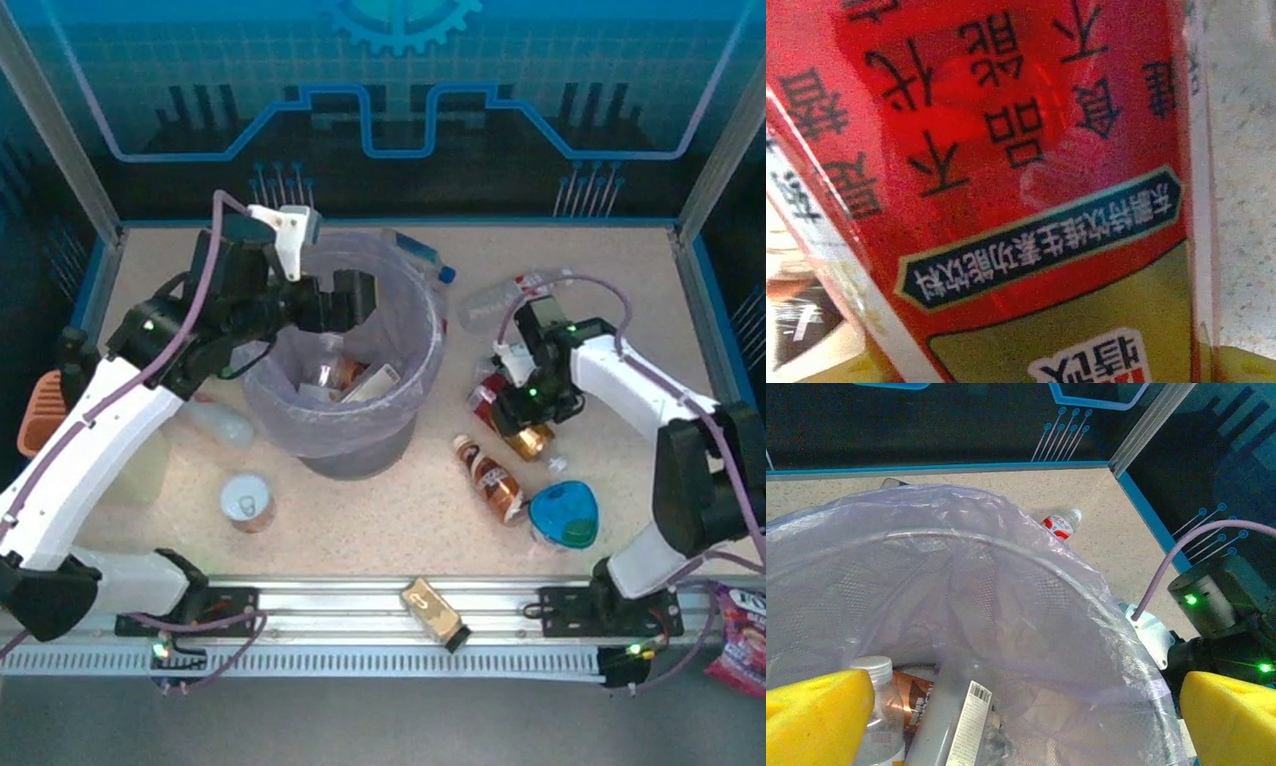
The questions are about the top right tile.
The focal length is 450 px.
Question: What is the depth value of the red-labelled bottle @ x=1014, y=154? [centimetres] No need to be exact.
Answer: 6

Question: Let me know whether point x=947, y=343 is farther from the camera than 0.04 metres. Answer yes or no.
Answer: Yes.

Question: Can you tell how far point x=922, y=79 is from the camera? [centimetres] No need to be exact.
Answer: 5

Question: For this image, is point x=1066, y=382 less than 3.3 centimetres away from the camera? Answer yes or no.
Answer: No.

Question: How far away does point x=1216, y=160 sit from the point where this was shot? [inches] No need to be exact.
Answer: 5

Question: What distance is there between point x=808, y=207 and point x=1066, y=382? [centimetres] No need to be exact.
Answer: 4

